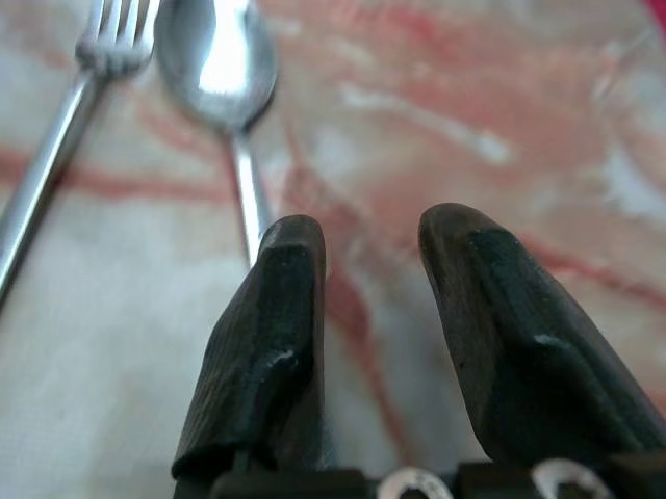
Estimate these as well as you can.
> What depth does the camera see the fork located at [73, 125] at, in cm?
12.4
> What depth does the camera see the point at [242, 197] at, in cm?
12.5
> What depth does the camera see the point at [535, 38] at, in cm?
21.0
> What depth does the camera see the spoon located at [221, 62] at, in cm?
14.2
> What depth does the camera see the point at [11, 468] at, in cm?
8.3
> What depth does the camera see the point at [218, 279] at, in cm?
11.1
